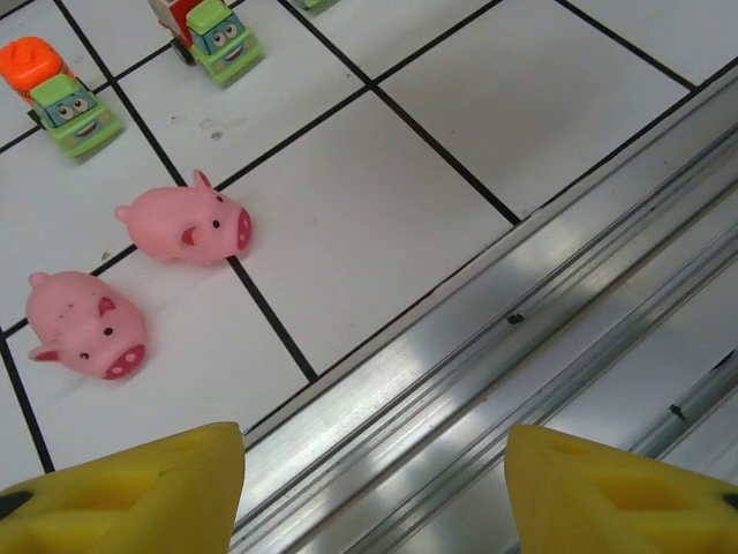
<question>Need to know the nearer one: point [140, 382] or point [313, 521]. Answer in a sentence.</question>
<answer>Point [140, 382] and point [313, 521] differ in depth, and the closer of them is point [313, 521].</answer>
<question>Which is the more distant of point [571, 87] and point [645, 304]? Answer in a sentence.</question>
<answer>As for point [571, 87] and point [645, 304], the farther away is point [571, 87].</answer>
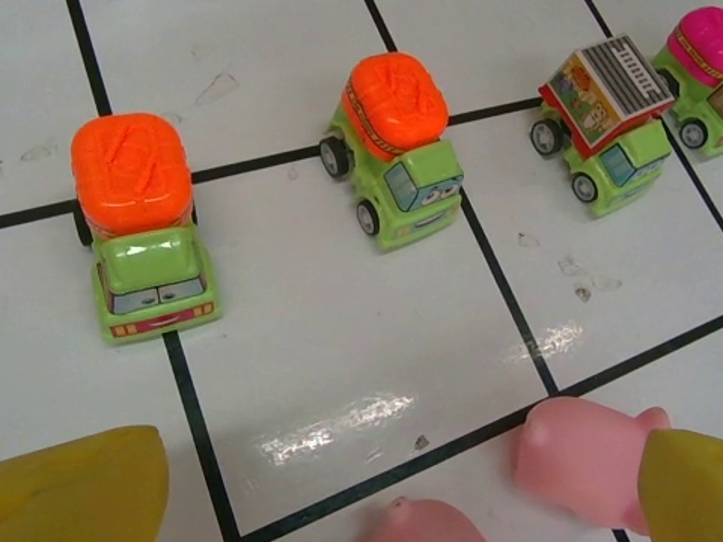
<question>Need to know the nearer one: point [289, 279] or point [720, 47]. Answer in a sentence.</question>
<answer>Point [289, 279] and point [720, 47] differ in depth, and the closer of them is point [289, 279].</answer>
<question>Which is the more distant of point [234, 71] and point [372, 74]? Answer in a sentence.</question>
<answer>As for point [234, 71] and point [372, 74], the farther away is point [234, 71].</answer>
